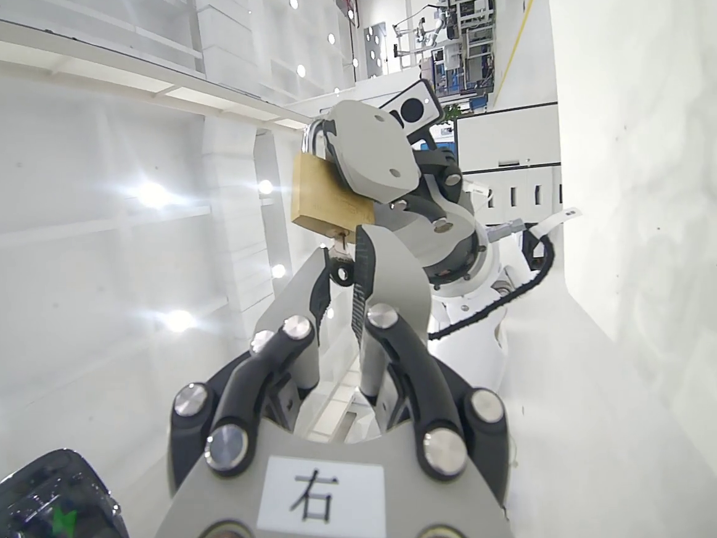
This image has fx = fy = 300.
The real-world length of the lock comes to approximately 47 millimeters.
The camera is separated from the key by 148 millimeters.
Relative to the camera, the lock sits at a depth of 156 millimeters.
